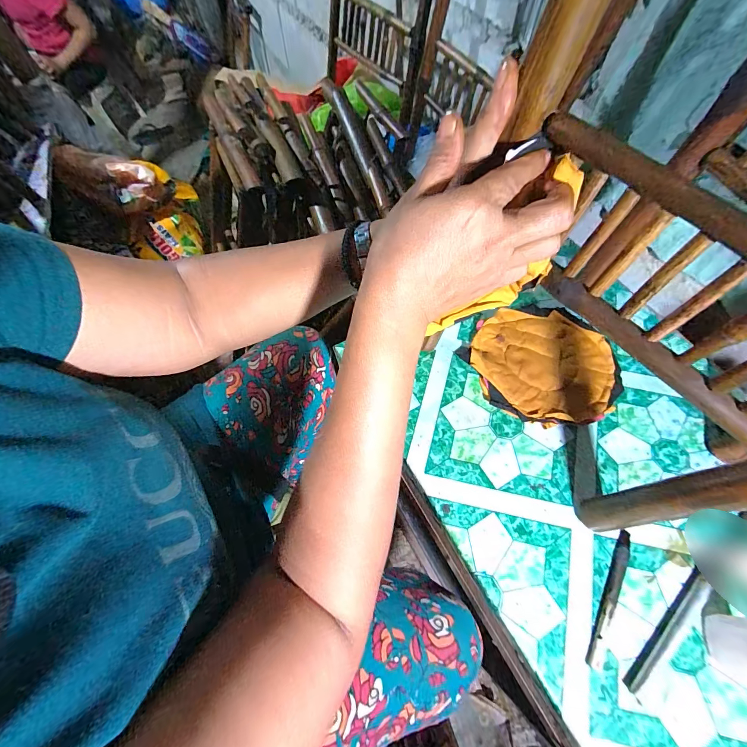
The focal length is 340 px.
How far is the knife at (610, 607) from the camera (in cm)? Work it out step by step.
Edge pixels: (627, 531), (591, 667)
Physical size parallel to the image plane: about 13.6 cm
Size in the image = sqrt((627 - 591)^2 + (667 - 531)^2) = 141 px
Distance = focal length * physical size / size in the image = 340 * 13.6 / 141 = 32.8 cm
